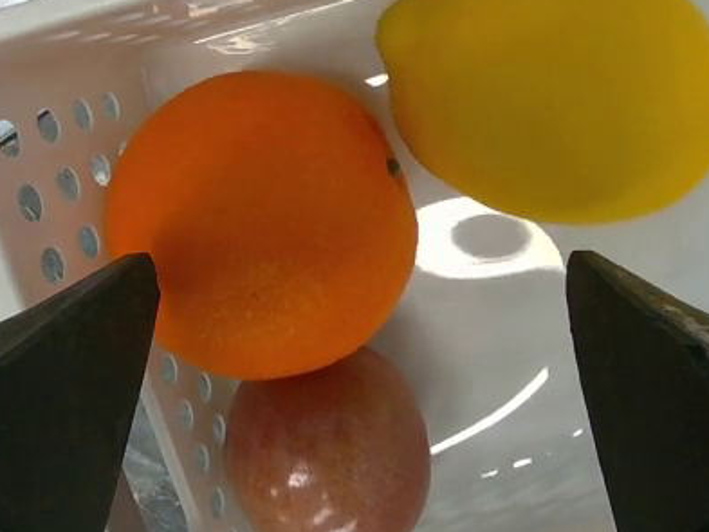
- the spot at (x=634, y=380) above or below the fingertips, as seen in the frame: below
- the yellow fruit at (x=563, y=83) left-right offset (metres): 0.05 to the right
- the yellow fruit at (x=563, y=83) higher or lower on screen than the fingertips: higher
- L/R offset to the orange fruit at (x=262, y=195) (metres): 0.02 to the left
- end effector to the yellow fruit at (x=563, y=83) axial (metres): 0.03
